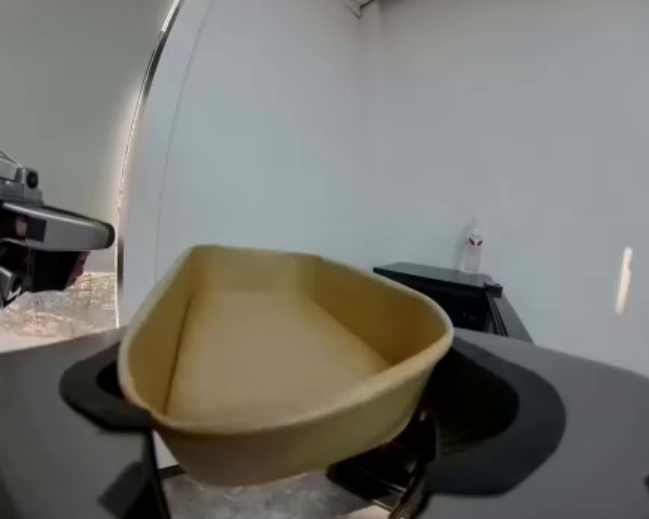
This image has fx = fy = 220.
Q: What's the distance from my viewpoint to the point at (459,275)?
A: Around 743 mm
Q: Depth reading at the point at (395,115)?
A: Around 1008 mm
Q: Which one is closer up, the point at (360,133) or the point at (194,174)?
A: The point at (194,174)
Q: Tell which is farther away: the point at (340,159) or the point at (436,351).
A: The point at (340,159)
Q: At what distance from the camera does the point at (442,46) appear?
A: Around 773 mm
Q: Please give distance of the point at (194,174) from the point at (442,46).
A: Around 1314 mm
